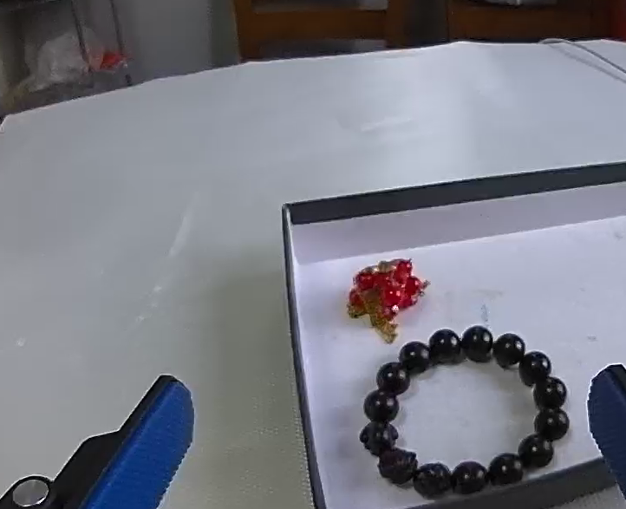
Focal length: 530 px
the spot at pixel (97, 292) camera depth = 30.0cm
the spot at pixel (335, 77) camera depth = 50.7cm
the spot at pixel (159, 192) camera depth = 37.5cm
